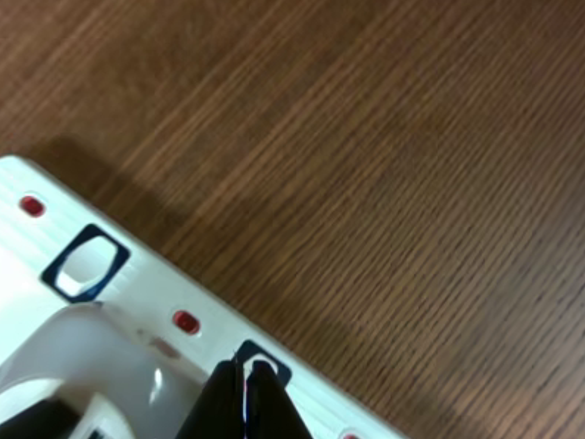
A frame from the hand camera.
Q: Now find how far the surface at (9, 295) is from the surface at (205, 133). Use cm. A rough figure will do. Format: JSON
A: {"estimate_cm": 8}
Q: How far away does the surface at (176, 100) sit from the point where this was shot (cm)? A rough figure will do. Format: JSON
A: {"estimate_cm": 16}
Q: In terms of distance from the camera, does the surface at (426, 399) exceed the surface at (9, 295)? Format: JSON
A: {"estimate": true}
Q: Along the viewing direction, how far away is the surface at (335, 296) (cm)? A rough figure will do. Format: JSON
A: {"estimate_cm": 15}
Q: Distance of the surface at (205, 133) from the lens (cm)? A rough figure will do. Format: JSON
A: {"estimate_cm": 16}
Q: What is the depth value of the surface at (251, 214) (cm)? A rough figure will do. Format: JSON
A: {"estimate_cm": 15}
Q: Quick check: how far is the surface at (305, 369) from the surface at (251, 214) (cm)? A rough figure will do. Format: JSON
A: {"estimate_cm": 5}
